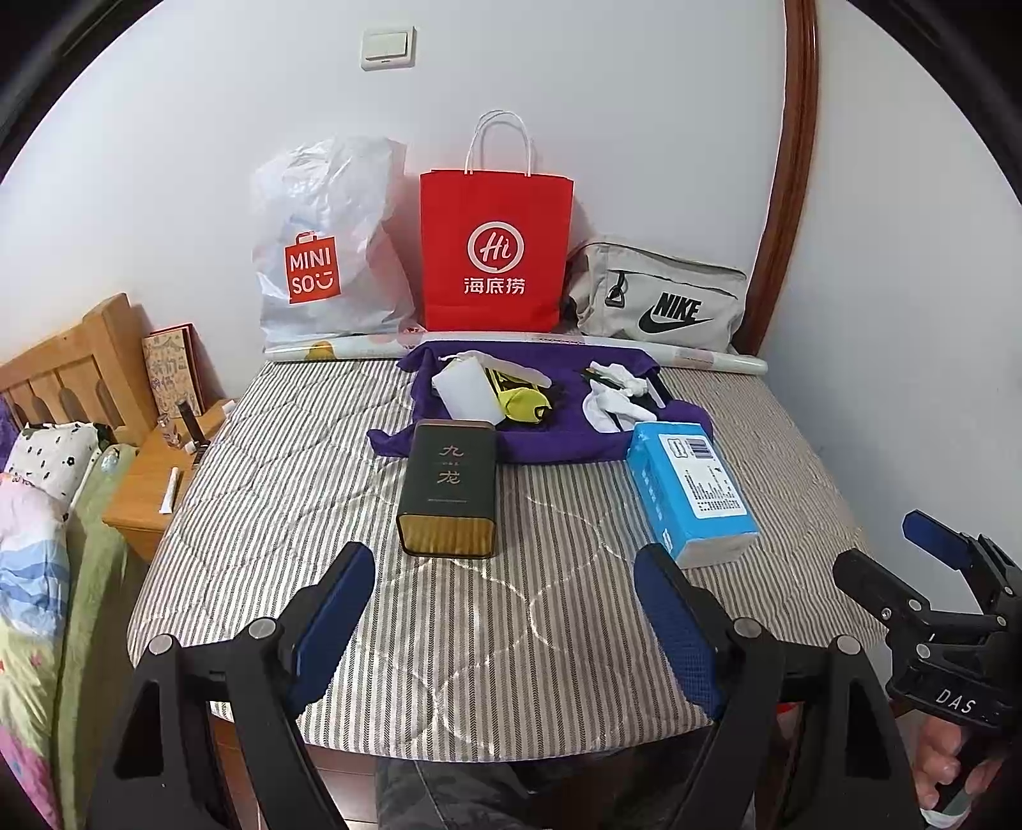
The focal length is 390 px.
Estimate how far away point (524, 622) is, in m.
0.300
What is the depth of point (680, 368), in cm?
63.0
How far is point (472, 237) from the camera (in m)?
0.531
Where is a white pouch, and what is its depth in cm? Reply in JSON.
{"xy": [462, 389], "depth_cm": 42.9}
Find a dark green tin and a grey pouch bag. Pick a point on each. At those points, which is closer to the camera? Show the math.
Dark green tin: at (448, 488), depth ≈ 31.8 cm
Grey pouch bag: at (658, 299), depth ≈ 59.0 cm
Depths: 31.8 < 59.0
Answer: dark green tin
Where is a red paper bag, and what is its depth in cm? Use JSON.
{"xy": [495, 251], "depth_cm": 54.9}
